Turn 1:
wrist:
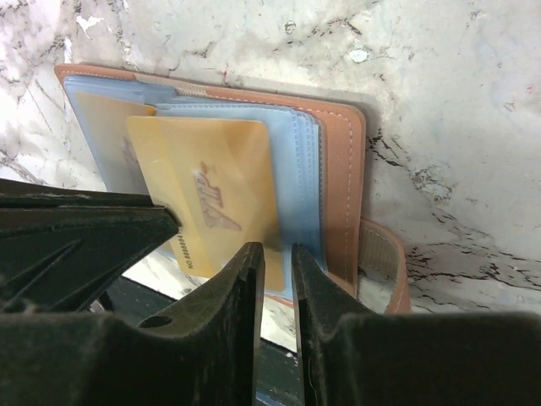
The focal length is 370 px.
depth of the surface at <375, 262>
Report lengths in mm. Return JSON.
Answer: {"estimate_mm": 132}
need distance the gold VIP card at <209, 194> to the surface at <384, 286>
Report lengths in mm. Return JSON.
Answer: {"estimate_mm": 77}
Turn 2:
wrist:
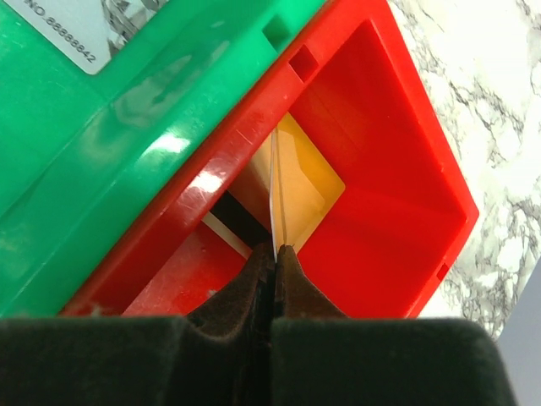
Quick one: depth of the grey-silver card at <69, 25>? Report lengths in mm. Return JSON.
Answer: {"estimate_mm": 130}
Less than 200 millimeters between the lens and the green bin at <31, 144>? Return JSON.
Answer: {"estimate": true}
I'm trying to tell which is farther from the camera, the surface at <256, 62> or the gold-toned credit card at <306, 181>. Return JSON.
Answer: {"estimate": "gold-toned credit card at <306, 181>"}
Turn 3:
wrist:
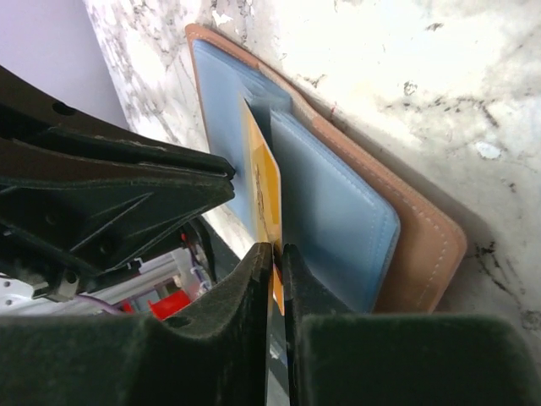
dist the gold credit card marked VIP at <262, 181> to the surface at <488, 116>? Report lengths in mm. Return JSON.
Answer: {"estimate_mm": 85}
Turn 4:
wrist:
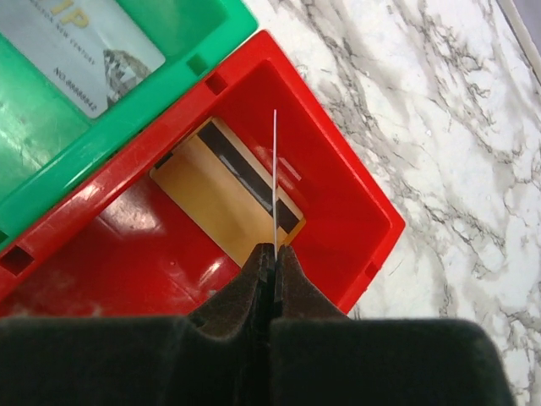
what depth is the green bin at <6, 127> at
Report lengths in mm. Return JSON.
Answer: {"estimate_mm": 178}
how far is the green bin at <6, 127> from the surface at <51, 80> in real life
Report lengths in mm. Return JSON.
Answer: {"estimate_mm": 31}
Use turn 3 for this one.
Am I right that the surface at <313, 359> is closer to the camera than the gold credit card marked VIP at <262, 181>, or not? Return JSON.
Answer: {"estimate": true}
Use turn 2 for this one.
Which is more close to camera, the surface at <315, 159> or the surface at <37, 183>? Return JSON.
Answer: {"estimate": "surface at <37, 183>"}
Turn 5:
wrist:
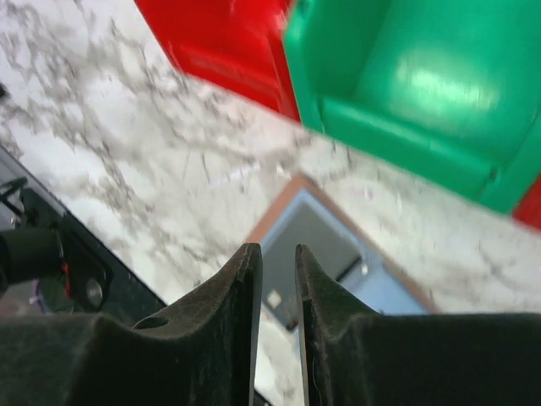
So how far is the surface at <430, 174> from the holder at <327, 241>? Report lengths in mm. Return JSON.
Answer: {"estimate_mm": 87}
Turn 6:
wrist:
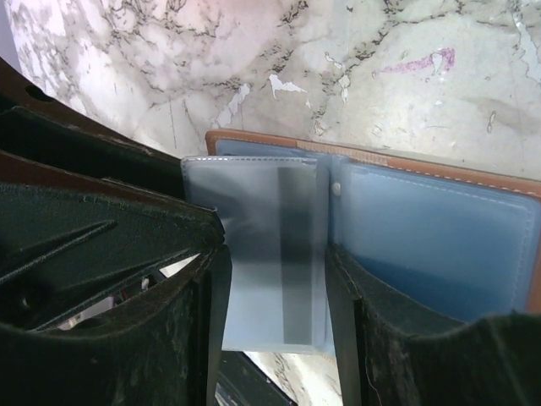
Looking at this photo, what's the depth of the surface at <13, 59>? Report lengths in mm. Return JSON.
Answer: {"estimate_mm": 506}
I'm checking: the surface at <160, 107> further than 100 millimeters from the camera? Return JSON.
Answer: {"estimate": true}
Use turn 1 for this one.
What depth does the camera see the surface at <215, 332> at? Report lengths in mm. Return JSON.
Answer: {"estimate_mm": 66}
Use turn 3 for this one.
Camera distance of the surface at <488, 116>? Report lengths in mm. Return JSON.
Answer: {"estimate_mm": 70}
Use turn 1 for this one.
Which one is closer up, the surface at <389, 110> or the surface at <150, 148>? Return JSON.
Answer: {"estimate": "surface at <389, 110>"}
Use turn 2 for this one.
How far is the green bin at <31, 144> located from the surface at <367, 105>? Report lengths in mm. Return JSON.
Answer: {"estimate_mm": 123}
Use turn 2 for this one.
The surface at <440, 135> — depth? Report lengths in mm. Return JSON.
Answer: {"estimate_mm": 135}
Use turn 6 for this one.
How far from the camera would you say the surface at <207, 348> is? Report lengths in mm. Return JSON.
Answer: {"estimate_mm": 110}
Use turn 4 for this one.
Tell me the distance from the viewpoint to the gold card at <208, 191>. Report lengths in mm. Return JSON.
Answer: {"estimate_mm": 221}
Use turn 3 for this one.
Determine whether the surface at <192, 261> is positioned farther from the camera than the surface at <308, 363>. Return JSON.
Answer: {"estimate": true}
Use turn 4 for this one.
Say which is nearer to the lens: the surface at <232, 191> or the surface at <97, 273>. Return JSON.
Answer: {"estimate": "surface at <97, 273>"}
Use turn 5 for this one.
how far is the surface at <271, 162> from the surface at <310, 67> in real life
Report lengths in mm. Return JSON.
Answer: {"estimate_mm": 103}
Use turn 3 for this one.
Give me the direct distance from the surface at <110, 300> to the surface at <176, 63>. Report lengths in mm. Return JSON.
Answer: {"estimate_mm": 481}
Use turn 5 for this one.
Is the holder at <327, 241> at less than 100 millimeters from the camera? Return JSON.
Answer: {"estimate": false}
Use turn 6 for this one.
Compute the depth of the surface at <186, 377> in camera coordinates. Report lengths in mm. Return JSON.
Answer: {"estimate_mm": 90}
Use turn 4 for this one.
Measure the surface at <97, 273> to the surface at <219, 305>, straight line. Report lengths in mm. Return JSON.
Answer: {"estimate_mm": 135}
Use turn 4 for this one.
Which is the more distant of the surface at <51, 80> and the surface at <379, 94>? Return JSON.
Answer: {"estimate": "surface at <379, 94>"}
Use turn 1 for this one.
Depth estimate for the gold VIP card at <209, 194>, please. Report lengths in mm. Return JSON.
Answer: {"estimate_mm": 150}
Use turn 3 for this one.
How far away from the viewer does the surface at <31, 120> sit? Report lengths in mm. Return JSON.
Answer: {"estimate_mm": 159}
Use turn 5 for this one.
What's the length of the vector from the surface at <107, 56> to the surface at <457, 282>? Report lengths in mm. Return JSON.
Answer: {"estimate_mm": 370}
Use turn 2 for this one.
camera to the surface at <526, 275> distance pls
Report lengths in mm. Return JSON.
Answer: {"estimate_mm": 398}
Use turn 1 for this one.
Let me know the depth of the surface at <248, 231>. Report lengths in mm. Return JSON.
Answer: {"estimate_mm": 151}
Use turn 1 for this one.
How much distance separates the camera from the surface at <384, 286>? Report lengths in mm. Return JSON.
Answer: {"estimate_mm": 137}
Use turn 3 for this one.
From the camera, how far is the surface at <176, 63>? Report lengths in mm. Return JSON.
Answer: {"estimate_mm": 244}
